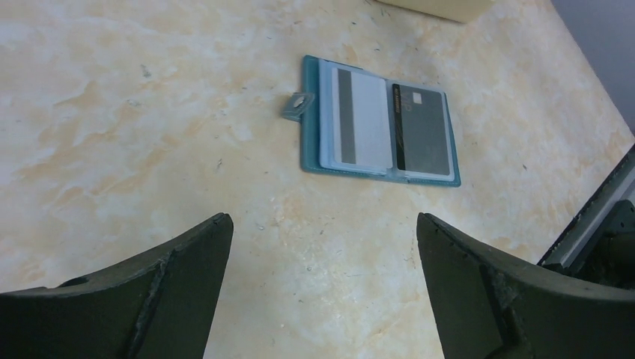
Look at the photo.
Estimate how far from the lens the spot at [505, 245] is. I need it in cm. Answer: About 32.2 cm
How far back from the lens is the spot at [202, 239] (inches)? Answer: About 4.5 in
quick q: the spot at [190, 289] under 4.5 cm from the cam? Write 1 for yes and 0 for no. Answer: 0
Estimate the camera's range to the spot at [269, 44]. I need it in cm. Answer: About 27.0 cm
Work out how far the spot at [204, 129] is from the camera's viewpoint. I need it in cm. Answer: About 22.9 cm
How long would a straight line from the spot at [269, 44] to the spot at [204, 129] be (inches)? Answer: About 3.8 in
